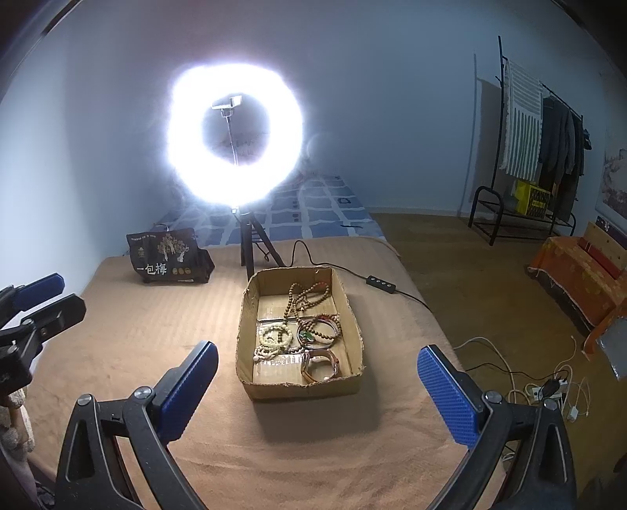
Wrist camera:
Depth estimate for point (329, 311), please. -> 467 millimeters from the camera.
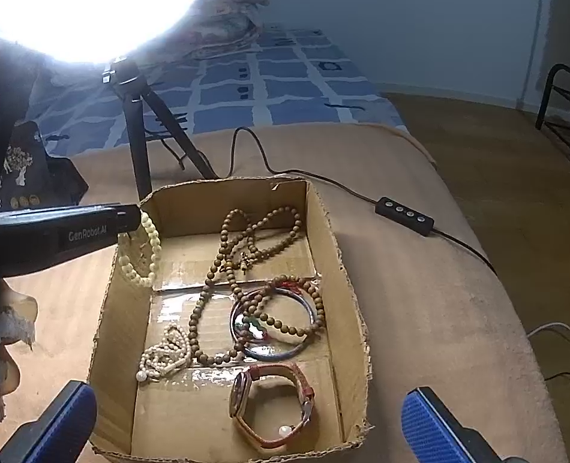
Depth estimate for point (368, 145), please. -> 552 millimeters from the camera.
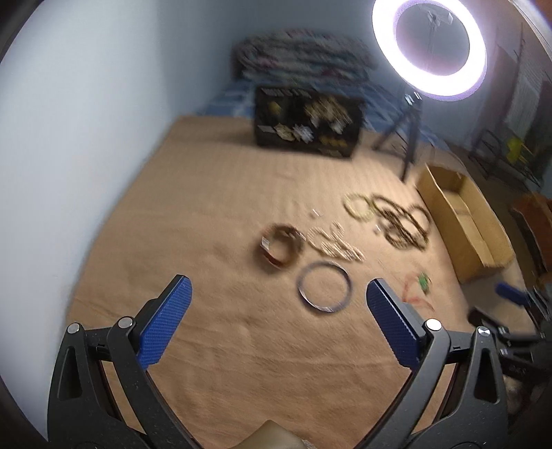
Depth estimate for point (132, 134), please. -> 359 millimeters from the camera.
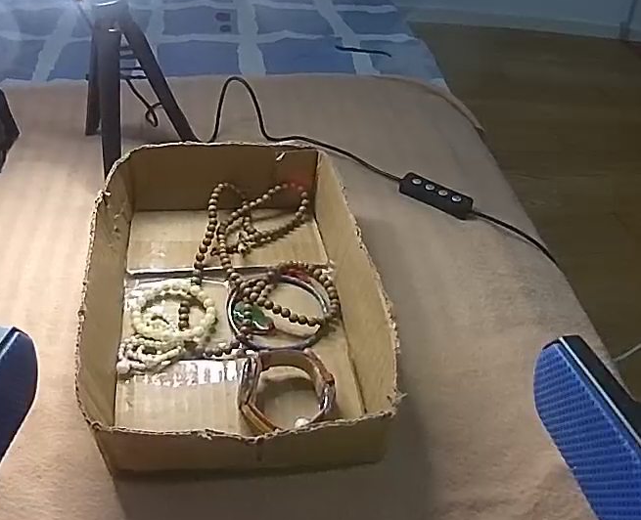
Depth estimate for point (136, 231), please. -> 475 millimeters from the camera.
